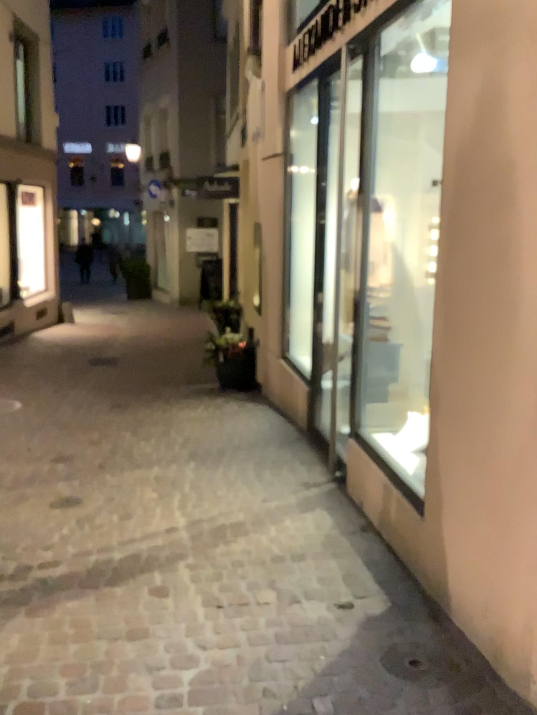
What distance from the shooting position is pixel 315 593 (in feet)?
10.0

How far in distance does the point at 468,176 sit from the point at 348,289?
162 centimetres

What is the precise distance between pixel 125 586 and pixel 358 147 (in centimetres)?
252

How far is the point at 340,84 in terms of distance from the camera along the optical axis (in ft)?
13.4

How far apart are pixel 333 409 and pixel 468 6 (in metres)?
2.37

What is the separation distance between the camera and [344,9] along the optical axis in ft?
14.0

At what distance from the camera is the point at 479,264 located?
259cm

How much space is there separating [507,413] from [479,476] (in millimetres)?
321

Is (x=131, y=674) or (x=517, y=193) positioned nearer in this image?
(x=517, y=193)

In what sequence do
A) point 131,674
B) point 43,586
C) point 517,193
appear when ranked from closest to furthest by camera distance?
point 517,193 → point 131,674 → point 43,586

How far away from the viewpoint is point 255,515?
3.89 m

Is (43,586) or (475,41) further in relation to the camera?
(43,586)

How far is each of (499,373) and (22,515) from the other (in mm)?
2614

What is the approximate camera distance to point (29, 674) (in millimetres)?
2473

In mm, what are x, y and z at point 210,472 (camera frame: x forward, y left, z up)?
(4577, 350, -693)

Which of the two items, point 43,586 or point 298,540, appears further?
point 298,540

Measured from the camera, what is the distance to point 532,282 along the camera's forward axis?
2218 mm

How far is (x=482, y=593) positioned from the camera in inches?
102

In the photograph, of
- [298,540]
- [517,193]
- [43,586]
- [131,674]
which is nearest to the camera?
[517,193]

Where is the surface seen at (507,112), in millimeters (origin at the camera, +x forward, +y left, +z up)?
(2342, -742, 763)

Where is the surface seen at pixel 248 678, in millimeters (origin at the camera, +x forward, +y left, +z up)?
(2455, 62, -1027)

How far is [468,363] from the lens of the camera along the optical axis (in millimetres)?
2699

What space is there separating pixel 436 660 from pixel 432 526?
58cm
